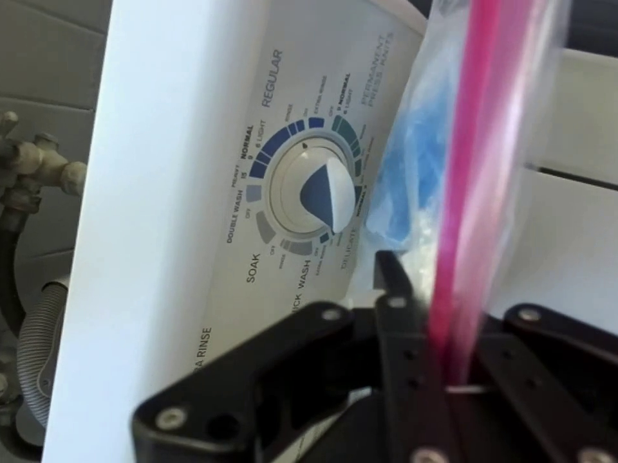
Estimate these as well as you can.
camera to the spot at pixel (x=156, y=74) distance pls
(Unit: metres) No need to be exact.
The camera is 0.23 metres from the spot at pixel (x=156, y=74).
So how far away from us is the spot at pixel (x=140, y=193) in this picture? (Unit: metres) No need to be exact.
Approximately 0.24 metres.
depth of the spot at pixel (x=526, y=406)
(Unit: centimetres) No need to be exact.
Estimated at 8 centimetres.
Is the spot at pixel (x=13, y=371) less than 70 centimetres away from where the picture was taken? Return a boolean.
True
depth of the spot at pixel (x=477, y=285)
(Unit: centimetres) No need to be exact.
About 12 centimetres from the camera.
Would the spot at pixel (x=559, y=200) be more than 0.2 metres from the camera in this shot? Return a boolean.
True
